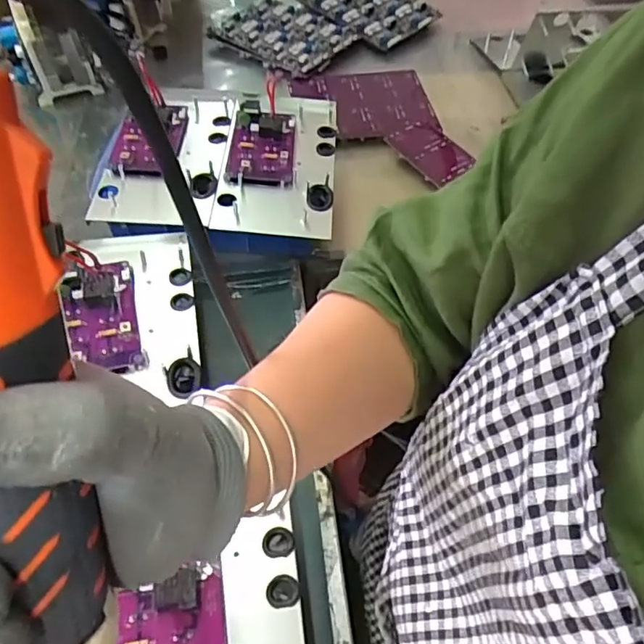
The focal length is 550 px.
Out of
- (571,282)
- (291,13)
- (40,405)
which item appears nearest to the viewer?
(40,405)

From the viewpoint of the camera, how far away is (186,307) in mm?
608

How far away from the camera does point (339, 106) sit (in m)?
0.948

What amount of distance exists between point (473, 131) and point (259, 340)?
556mm

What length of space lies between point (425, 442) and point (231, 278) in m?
0.496

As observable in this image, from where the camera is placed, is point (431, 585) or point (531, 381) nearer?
point (531, 381)

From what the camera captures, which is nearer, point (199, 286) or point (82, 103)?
point (199, 286)

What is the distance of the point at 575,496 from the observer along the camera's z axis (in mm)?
187

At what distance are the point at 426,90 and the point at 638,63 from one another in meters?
0.842

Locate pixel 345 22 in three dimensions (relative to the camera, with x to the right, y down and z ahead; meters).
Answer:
(0.045, -0.576, 1.066)

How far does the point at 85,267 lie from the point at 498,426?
19.45 inches

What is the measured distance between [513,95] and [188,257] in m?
0.703

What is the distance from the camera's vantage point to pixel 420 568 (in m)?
0.319

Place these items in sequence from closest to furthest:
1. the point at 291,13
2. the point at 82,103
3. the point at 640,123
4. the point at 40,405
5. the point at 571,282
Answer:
1. the point at 40,405
2. the point at 640,123
3. the point at 571,282
4. the point at 82,103
5. the point at 291,13

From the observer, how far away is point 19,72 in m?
0.909

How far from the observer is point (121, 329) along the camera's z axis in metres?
0.556

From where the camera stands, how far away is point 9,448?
0.123 meters

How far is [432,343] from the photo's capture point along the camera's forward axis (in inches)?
12.14

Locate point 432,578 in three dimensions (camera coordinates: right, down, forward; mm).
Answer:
(62, 144, 312)

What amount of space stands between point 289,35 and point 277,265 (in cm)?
54.2

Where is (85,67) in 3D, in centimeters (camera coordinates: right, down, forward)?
(-39.3, -42.3, 92.0)

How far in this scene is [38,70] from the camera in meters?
0.889

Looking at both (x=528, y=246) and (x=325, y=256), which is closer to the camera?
(x=528, y=246)
